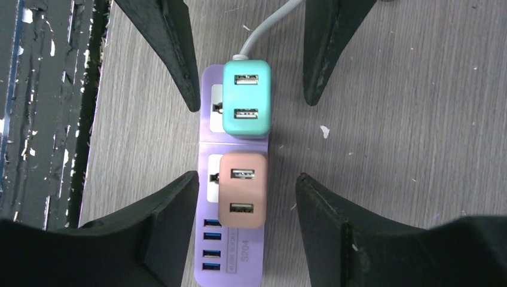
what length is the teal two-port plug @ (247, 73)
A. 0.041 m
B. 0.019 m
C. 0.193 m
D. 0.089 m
A.

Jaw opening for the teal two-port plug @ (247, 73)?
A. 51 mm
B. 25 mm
B.

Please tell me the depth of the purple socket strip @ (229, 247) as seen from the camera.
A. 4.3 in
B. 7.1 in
B.

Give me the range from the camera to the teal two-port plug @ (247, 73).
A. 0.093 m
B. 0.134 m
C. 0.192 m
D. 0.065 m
B.

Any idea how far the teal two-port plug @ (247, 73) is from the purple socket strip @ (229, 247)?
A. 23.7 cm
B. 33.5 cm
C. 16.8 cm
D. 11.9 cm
D.

